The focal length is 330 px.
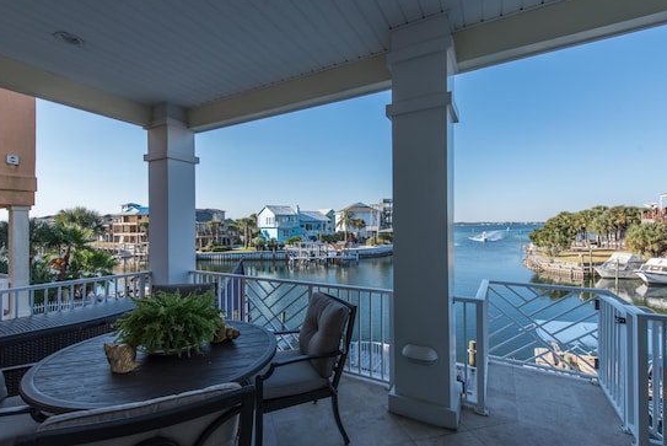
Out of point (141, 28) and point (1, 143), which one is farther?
point (1, 143)

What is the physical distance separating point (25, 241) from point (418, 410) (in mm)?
7164

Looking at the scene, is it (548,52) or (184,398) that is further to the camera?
(548,52)

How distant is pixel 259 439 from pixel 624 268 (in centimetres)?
678

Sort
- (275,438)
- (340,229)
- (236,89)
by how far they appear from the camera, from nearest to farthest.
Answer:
(275,438) → (236,89) → (340,229)

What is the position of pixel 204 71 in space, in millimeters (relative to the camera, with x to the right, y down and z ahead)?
(-1217, -1413, 3098)

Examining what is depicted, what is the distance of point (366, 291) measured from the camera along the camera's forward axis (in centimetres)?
303

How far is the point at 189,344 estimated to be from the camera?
1.69m

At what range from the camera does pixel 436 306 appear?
229 centimetres

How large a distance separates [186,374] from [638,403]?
2665 millimetres

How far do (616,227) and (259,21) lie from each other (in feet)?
22.1

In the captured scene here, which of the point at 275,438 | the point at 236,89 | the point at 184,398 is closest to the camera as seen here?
the point at 184,398

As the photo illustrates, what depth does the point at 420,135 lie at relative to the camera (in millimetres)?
2362

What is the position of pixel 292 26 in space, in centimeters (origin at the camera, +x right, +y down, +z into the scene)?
(-30, -141, 242)

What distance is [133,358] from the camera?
156 cm

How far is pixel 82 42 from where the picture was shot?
255 centimetres

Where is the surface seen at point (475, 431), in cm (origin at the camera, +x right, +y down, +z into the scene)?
(95, 141, 220)

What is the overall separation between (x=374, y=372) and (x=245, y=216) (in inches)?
966

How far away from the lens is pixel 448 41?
229 centimetres

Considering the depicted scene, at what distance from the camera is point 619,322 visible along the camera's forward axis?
2.35 m

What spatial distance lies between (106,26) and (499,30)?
2796 mm

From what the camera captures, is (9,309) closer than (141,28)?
No

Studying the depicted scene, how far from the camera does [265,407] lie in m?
1.80
